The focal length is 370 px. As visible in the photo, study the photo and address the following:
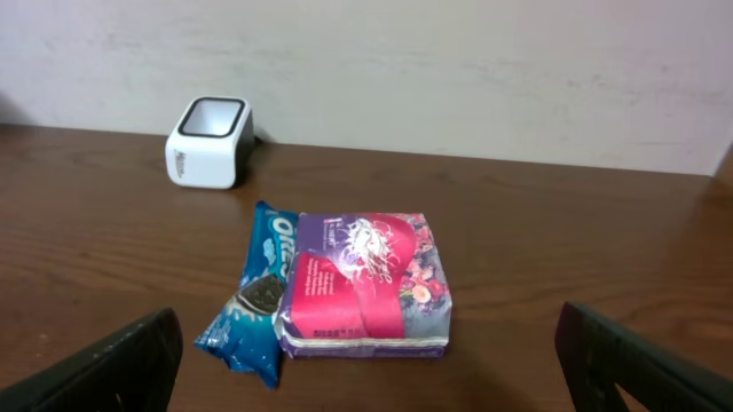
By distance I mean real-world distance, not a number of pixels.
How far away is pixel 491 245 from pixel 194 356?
11.90 inches

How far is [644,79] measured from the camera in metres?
0.524

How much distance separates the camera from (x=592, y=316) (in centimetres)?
8.4

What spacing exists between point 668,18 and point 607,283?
38.3 centimetres

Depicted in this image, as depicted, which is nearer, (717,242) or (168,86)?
(717,242)

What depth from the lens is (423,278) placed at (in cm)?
26.9

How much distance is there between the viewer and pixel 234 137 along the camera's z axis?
1.502 feet

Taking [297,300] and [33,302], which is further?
[33,302]

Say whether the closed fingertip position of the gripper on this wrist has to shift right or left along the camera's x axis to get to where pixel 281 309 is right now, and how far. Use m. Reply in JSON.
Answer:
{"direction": "left", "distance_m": 0.055}

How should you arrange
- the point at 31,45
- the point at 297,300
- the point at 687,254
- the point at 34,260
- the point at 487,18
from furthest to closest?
the point at 31,45, the point at 487,18, the point at 687,254, the point at 34,260, the point at 297,300

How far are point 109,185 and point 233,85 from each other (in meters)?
0.225

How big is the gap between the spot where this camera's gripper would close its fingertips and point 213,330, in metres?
0.190

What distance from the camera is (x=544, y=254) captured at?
39.4 centimetres

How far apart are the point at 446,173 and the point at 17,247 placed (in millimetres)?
505

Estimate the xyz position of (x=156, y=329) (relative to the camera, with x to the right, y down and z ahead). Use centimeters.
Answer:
(-4.6, 2.8, 8.3)

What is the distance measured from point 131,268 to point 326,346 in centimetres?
21.4

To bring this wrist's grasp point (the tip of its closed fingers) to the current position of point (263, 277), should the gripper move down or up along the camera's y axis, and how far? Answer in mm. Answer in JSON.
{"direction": "down", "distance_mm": 24}

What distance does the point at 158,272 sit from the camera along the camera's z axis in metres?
0.340

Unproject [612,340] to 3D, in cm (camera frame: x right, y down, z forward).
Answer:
(5.1, 2.8, 7.6)

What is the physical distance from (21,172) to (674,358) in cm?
66.2

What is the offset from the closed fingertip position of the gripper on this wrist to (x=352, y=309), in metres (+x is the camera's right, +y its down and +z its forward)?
(-0.007, 0.035, 0.153)

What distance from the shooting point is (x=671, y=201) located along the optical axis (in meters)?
0.509

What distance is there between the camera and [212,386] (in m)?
0.250

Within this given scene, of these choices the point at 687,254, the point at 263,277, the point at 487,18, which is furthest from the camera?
the point at 487,18

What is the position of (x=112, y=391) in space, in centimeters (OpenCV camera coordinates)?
(-4.6, 3.5, 6.8)

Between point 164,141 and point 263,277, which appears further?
point 164,141

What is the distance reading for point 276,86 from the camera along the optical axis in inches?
22.24
